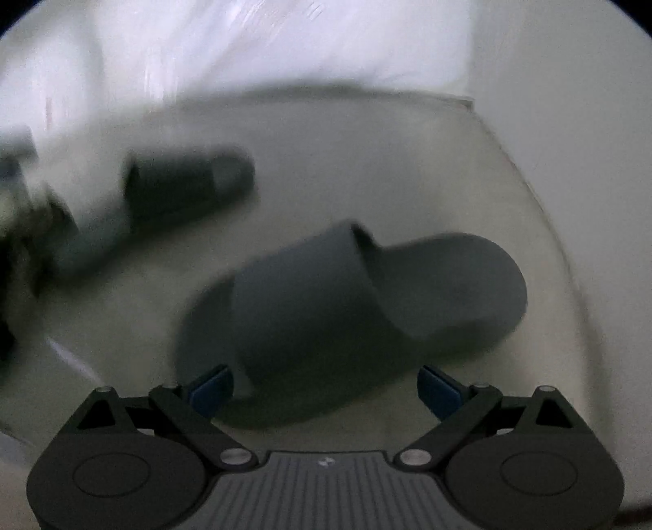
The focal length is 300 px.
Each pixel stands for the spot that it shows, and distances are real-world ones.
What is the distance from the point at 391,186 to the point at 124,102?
72.2cm

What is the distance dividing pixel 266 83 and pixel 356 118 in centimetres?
25.7

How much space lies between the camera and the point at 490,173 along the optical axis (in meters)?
0.319

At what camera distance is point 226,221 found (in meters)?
0.246

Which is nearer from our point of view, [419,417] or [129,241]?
[419,417]

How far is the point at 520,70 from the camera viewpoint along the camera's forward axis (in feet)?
1.134

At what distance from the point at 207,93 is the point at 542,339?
25.83 inches

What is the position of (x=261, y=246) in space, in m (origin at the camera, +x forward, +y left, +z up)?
(0.229, 0.054, 0.037)

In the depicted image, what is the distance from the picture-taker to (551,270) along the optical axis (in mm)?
234

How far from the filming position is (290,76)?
1.691ft

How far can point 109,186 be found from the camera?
11.25 inches

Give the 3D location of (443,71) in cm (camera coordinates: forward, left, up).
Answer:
(47.2, -23.6, 46.4)

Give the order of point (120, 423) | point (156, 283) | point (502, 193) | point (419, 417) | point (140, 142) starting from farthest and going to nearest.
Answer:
point (140, 142) → point (502, 193) → point (156, 283) → point (419, 417) → point (120, 423)

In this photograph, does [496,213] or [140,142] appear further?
[140,142]

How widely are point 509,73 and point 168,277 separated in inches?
25.01

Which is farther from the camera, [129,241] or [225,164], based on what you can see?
[225,164]

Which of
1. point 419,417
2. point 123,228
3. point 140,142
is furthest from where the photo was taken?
point 140,142

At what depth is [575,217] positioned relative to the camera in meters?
0.278

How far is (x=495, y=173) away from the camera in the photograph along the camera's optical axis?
320mm

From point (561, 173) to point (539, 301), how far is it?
249mm

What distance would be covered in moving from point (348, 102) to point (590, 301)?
17.09 inches

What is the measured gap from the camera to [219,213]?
0.252 metres

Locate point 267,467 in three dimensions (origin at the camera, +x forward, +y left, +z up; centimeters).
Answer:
(5.1, 1.2, -3.4)
